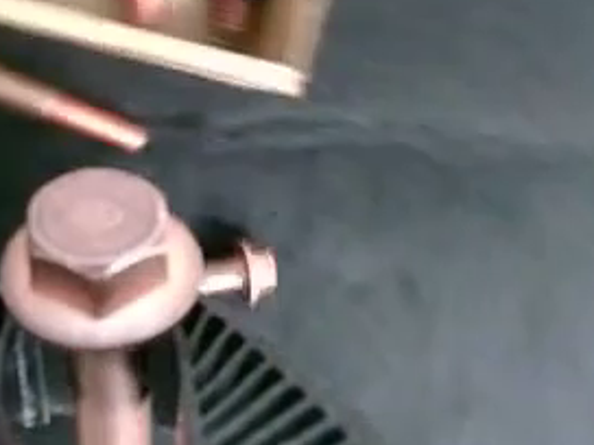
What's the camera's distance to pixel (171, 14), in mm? Maybe 270mm.
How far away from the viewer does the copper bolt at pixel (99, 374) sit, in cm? It's roughly 11.6cm from the lens.
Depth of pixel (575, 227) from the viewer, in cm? I'd say 34.2cm.
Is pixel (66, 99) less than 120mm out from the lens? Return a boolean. False
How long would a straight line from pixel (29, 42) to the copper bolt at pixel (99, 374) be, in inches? 6.9in
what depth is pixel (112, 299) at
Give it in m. Estimated at 0.109m.
